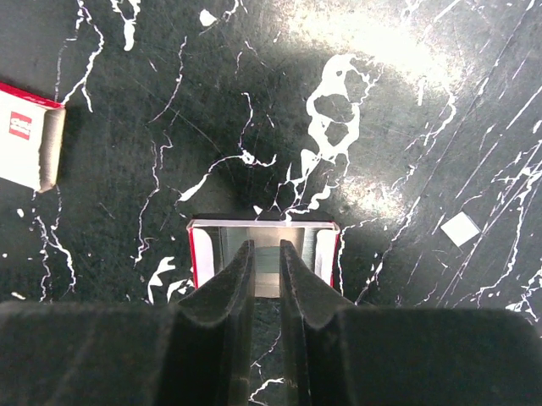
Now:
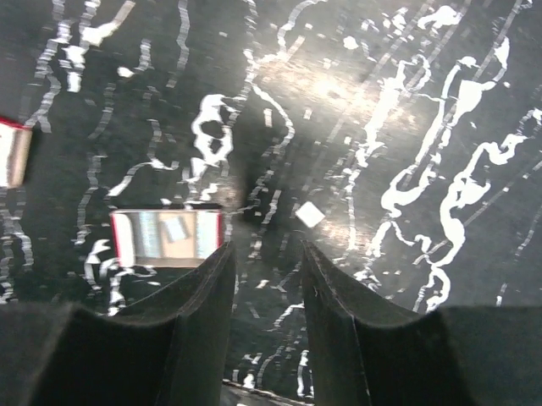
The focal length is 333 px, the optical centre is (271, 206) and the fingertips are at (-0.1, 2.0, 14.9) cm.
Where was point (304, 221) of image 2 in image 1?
[451, 238]
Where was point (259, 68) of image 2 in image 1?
[419, 12]
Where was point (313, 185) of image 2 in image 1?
[473, 191]
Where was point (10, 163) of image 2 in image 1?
[42, 157]
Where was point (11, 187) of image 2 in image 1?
[44, 189]
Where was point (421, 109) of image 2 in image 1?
out of view
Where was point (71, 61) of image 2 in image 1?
[129, 2]
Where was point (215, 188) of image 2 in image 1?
[328, 192]
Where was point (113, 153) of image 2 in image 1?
[185, 142]
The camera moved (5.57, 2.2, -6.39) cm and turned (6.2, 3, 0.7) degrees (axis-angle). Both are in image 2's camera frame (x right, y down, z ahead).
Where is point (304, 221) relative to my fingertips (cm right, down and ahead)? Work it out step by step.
In image 1: (451, 238)
Lens distortion: small
With the camera's turn undone = (451, 238) rotated by (-6.2, -3, -0.7) degrees = (432, 271)
Parallax in x = 432 - 304 = 128 px
Pixels from centre = 432 - 271 = 161 px
Depth = (focal length · move right - pixels from centre · move ahead) / parallax = (333 · 5.57 - 161 · (-6.39)) / 128 = (1854.81 - (-1028.79)) / 128 = 2883.6 / 128 = 22.5 cm
Right of the camera = (x - centre x) · depth / focal length = (304 - 271) · 22.5 / 333 = 2.2 cm
Down from the camera = (y - centre y) · depth / focal length = (221 - 206) · 22.5 / 333 = 1.0 cm
From the fingertips = (right, down, depth) - fingertips = (2.2, 1.0, 22.5) - (-0.1, 2.0, 14.9) = (2.3, -1.0, 7.6) cm
If I closed now, would that point be between the fingertips? no
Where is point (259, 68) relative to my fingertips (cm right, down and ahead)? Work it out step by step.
In image 1: (419, 12)
Lens distortion: small
With the camera's turn undone = (419, 12) rotated by (-6.2, -3, -0.7) degrees = (389, 59)
Parallax in x = 389 - 259 = 130 px
Pixels from centre = 389 - 271 = 118 px
Depth = (focal length · move right - pixels from centre · move ahead) / parallax = (333 · 5.57 - 118 · (-6.39)) / 130 = (1854.81 - (-754.02)) / 130 = 2608.83 / 130 = 20.1 cm
Right of the camera = (x - centre x) · depth / focal length = (259 - 271) · 20.1 / 333 = -0.7 cm
Down from the camera = (y - centre y) · depth / focal length = (68 - 206) · 20.1 / 333 = -8.3 cm
From the fingertips = (right, down, depth) - fingertips = (-0.7, -8.3, 20.1) - (-0.1, 2.0, 14.9) = (-0.6, -10.3, 5.2) cm
If I closed now, would that point be between the fingertips? no
